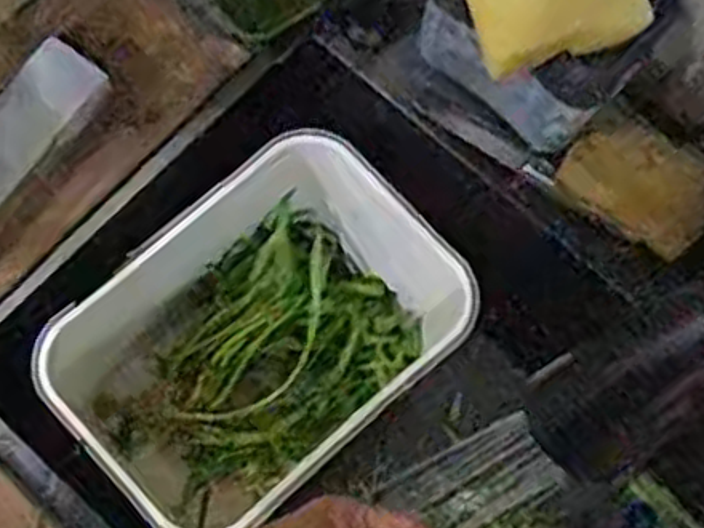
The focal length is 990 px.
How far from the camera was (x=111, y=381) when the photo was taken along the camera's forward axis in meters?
0.803

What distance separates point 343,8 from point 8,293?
305 mm

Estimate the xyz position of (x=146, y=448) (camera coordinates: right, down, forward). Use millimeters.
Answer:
(-172, 154, 802)

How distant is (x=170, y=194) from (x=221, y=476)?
257mm

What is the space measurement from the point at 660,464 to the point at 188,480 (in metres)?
0.370

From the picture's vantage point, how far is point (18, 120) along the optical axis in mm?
653

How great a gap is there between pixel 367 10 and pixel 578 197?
7.66 inches

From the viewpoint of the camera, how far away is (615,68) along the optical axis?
0.650 m

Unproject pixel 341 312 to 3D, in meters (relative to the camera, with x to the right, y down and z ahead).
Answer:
(-0.010, 0.040, 0.799)

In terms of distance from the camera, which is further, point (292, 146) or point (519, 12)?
point (292, 146)

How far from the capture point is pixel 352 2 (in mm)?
708

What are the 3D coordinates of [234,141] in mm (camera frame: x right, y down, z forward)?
(-85, -87, 705)

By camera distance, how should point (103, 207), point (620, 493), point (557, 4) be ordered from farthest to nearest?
point (620, 493), point (103, 207), point (557, 4)

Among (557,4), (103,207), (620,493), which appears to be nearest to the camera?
(557,4)

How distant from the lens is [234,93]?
2.336ft

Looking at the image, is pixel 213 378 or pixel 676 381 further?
pixel 213 378

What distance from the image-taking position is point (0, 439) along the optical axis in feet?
2.070

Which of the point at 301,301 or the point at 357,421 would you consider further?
the point at 301,301

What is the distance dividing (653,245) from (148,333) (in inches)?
15.56

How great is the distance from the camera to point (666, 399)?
72.6 cm

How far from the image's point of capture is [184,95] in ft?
2.317

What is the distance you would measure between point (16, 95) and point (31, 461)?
24.7 cm

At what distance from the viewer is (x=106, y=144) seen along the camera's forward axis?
2.217ft
